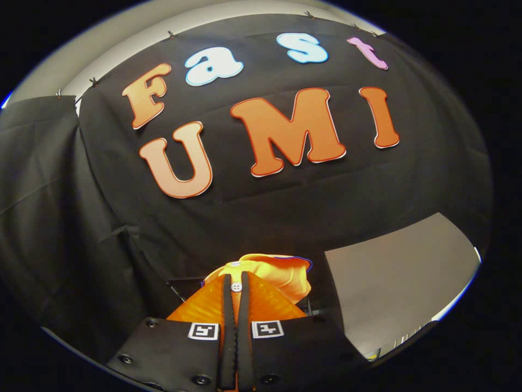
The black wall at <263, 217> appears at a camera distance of 27.8 inches.
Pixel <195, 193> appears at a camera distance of 26.5 inches.
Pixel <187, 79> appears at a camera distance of 19.8 inches.
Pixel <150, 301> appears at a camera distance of 23.5 inches.
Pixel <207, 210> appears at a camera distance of 27.6 inches.
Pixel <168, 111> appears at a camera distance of 21.7 inches.
